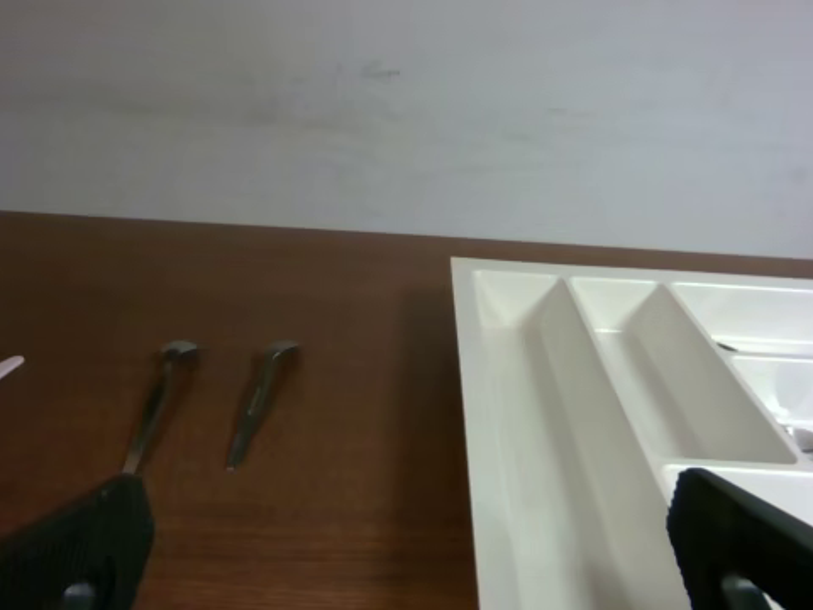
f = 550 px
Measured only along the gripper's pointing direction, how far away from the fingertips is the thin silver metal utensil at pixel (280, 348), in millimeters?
Estimated 292 mm.
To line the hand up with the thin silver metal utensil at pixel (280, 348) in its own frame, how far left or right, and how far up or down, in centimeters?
Move the gripper 10.3 cm to the left and 14.1 cm down.
